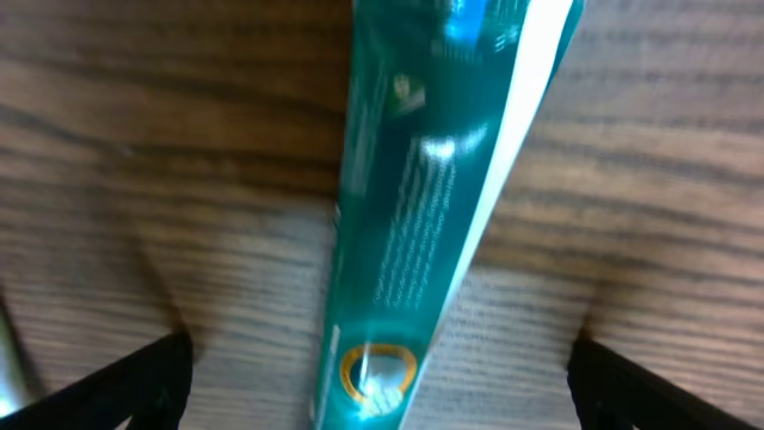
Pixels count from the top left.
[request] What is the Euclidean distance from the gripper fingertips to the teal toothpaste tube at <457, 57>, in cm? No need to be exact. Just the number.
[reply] 7
